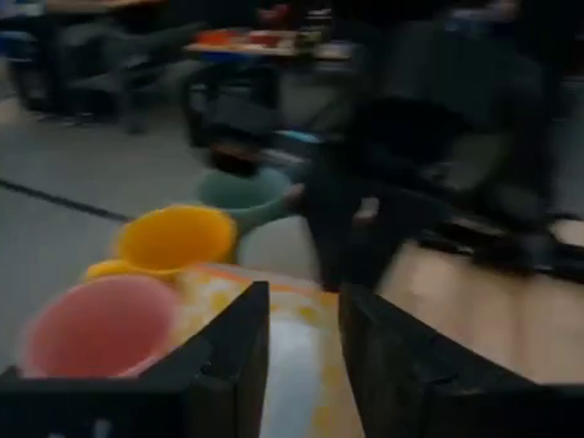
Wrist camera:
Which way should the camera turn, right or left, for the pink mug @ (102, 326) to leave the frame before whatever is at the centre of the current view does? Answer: Right.
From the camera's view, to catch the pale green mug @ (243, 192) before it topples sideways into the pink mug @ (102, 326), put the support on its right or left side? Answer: Left.
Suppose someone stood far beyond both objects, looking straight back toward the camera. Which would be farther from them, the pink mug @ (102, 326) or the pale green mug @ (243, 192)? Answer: The pink mug.
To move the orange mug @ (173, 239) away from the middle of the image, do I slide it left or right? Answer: Left.
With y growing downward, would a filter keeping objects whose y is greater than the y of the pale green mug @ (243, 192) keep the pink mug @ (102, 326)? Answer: Yes.
